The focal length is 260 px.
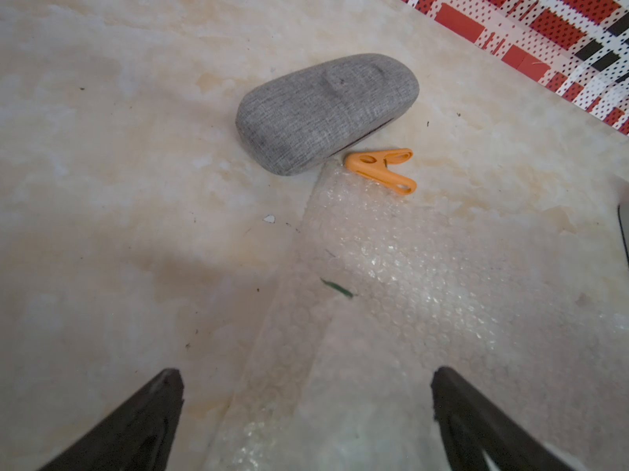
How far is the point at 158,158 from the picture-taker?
0.539ft

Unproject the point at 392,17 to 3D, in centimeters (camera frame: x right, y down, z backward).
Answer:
(8.8, -23.2, -30.1)

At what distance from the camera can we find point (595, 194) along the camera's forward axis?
12.21 inches

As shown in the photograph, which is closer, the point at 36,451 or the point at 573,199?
the point at 36,451

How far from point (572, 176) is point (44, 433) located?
1.552ft

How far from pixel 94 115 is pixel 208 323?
5.57 inches

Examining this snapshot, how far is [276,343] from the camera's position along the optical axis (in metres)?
0.151

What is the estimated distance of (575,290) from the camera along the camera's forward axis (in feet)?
0.809

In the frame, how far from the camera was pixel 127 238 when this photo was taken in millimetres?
144

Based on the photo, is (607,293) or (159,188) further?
(607,293)

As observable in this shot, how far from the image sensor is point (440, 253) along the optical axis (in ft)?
0.693

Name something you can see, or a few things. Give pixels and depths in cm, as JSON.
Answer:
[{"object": "orange clip", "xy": [382, 171], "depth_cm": 20.5}]

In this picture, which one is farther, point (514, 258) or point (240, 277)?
point (514, 258)

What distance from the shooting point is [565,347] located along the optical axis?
0.221 m

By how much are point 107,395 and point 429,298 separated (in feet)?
0.645

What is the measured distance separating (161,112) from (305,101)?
9.8 centimetres

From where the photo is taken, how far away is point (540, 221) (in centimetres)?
26.3

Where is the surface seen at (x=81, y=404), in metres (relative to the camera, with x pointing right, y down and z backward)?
(-0.106, 0.072, -0.117)
